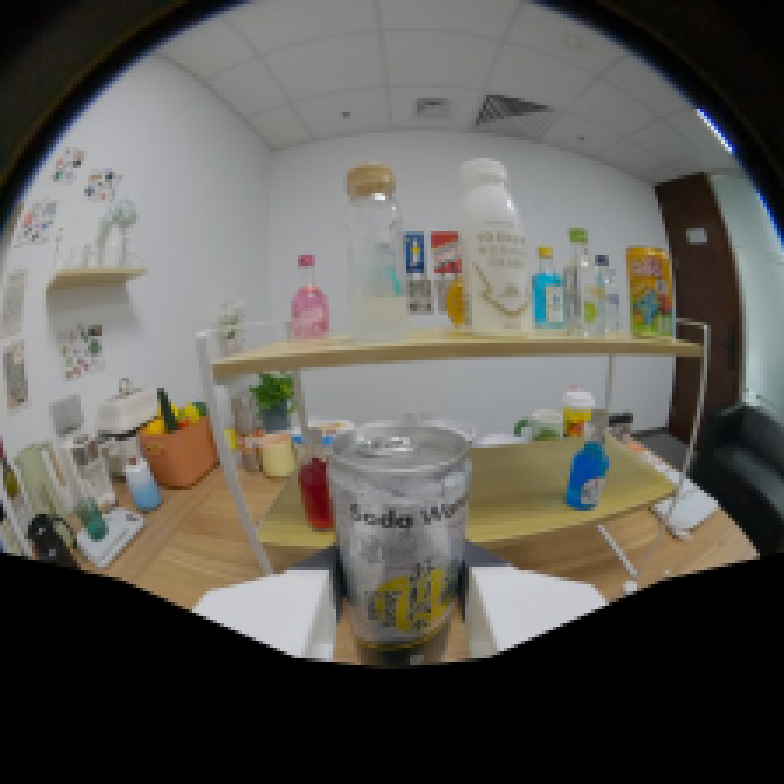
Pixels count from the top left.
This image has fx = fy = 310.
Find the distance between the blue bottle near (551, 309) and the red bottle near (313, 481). Approximately 29.9 centimetres.
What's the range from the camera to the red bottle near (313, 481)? Roughly 25.0 centimetres.
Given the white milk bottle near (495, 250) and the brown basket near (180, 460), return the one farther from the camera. The brown basket is the farther one.
